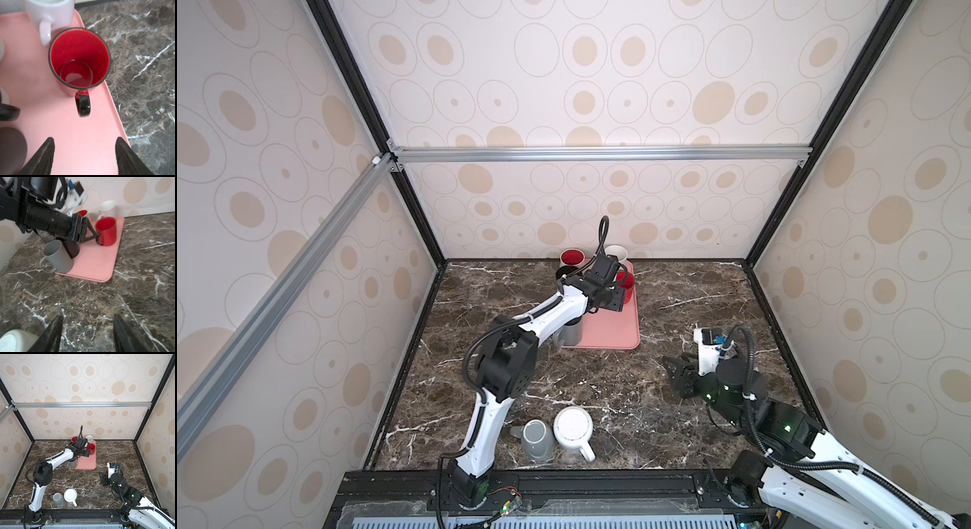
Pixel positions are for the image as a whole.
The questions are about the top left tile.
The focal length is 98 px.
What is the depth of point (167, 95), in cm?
24.9
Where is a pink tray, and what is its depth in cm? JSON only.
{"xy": [36, 78], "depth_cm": 20.3}
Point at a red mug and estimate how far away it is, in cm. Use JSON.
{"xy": [78, 60], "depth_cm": 21.5}
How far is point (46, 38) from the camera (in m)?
0.135
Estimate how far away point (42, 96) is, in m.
0.197
